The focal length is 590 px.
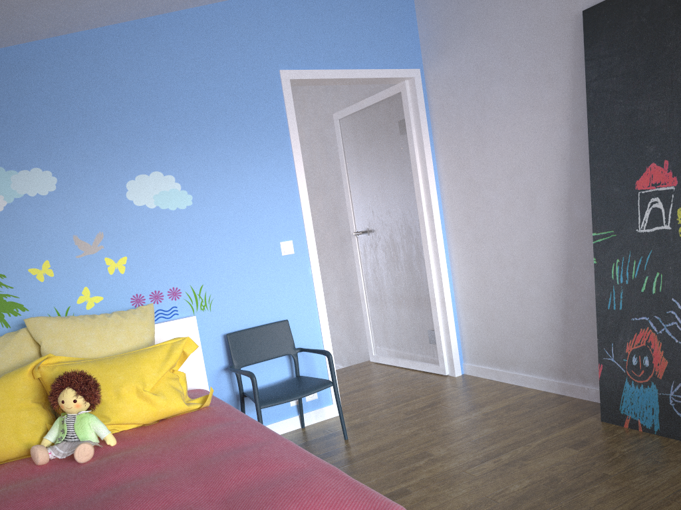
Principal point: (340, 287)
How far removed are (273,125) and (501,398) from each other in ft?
6.95

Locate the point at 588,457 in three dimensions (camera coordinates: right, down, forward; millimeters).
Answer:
(1088, 745, 2580)

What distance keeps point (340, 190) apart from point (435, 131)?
1421 mm

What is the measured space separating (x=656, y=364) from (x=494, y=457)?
2.76ft

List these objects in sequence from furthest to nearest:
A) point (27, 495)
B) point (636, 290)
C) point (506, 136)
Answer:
point (506, 136)
point (636, 290)
point (27, 495)

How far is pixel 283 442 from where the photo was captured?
2.10 metres

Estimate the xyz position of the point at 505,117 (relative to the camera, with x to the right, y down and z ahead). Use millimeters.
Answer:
(963, -993, 3433)

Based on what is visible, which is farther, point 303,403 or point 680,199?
point 303,403

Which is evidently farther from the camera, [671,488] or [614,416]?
[614,416]

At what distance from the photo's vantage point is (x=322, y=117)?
528 cm

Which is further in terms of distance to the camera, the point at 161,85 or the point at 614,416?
the point at 161,85

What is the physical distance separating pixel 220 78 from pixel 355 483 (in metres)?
2.48

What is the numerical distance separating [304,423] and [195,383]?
0.76 meters

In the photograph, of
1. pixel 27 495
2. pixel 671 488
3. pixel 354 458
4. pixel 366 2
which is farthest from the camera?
pixel 366 2

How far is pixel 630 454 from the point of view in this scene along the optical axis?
2545mm

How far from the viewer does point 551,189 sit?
10.6 ft

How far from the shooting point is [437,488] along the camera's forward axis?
251 centimetres

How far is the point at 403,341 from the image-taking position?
4553 millimetres

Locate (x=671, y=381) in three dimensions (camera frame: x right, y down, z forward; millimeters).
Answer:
(1469, 419, 2615)

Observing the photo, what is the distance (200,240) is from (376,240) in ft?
5.60

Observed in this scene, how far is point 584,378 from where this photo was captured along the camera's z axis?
129 inches

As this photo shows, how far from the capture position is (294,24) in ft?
11.6

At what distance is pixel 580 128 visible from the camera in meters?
3.01
